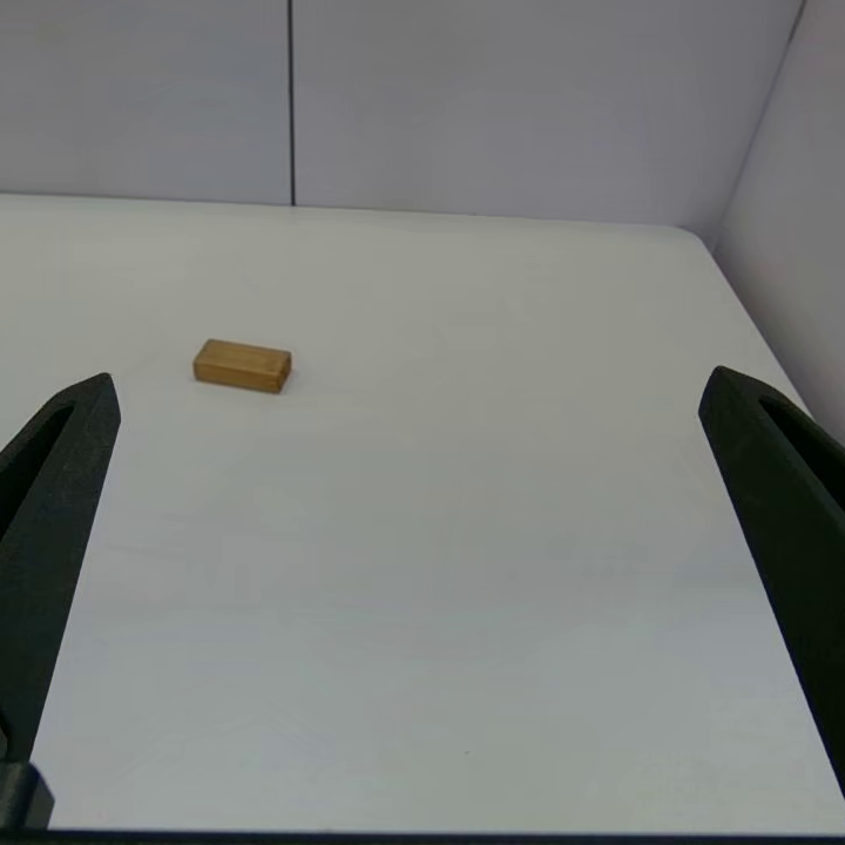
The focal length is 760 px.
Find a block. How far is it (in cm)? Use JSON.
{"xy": [238, 365], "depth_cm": 48.1}
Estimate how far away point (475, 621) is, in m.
0.354
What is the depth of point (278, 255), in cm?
62.6
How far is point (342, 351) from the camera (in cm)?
52.0
